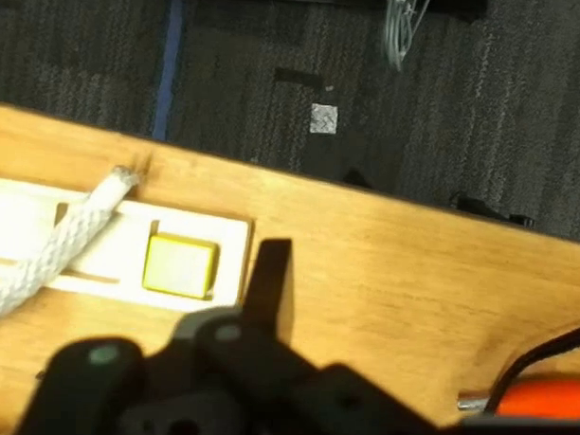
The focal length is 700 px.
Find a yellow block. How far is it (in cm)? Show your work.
Pixel: (182, 257)
Opposite edges: (146, 260), (213, 271)
Size in the image = √((213 - 146)² + (271 - 260)²) = 68 px
Real size ≈ 3.6 cm
Depth = focal length × real size / size in the image = 700 × 3.6 / 68 = 37.1 cm
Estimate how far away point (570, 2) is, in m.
1.224
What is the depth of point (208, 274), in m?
0.369
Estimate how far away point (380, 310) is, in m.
0.382
